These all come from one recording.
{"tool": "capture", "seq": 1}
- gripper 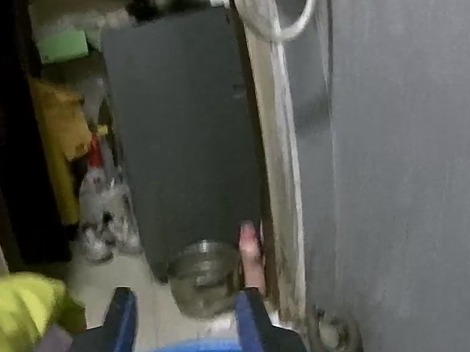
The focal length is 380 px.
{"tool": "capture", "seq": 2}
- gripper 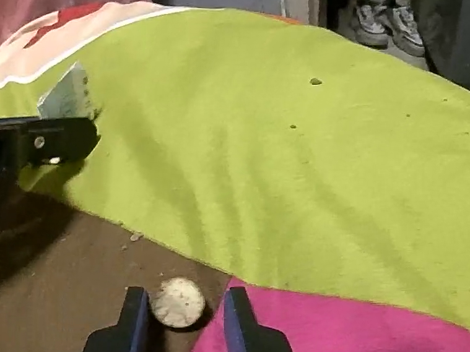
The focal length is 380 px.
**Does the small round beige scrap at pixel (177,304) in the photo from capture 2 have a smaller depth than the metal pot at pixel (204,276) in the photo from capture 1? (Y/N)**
Y

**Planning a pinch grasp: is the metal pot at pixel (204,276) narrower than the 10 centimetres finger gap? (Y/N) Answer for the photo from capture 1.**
N

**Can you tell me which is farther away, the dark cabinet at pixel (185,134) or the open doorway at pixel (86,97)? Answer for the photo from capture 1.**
open doorway

